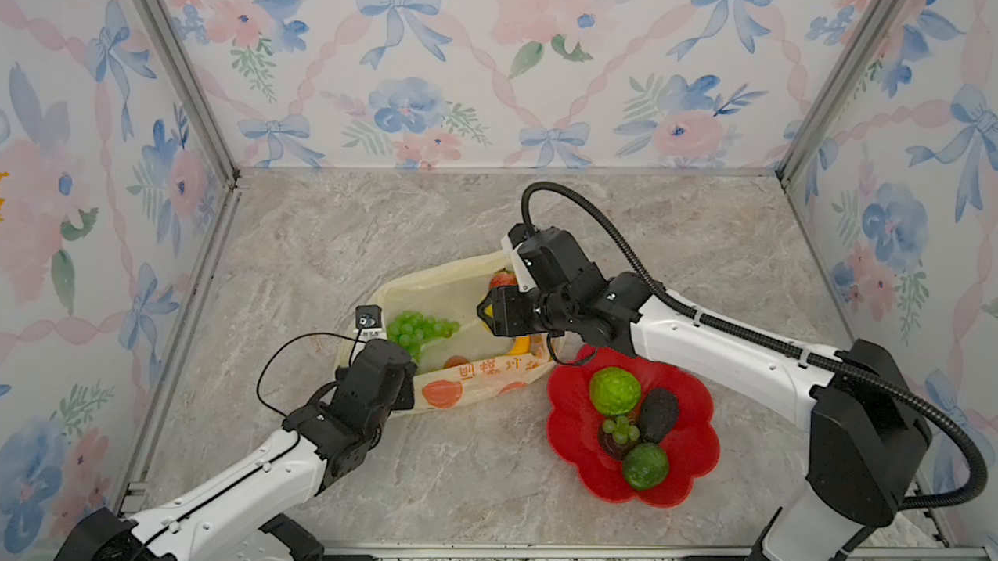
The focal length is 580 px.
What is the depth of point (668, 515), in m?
0.815
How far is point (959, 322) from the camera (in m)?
0.829
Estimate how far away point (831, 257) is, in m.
1.123
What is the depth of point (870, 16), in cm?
97.2
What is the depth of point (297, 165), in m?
1.257
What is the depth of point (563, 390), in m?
0.910
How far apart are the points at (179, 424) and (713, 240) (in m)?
0.978
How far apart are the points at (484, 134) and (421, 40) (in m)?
0.245
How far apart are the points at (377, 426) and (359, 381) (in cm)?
6.7
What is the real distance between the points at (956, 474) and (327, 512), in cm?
89.6
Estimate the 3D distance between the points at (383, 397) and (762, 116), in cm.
93.0
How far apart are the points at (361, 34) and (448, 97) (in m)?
0.205
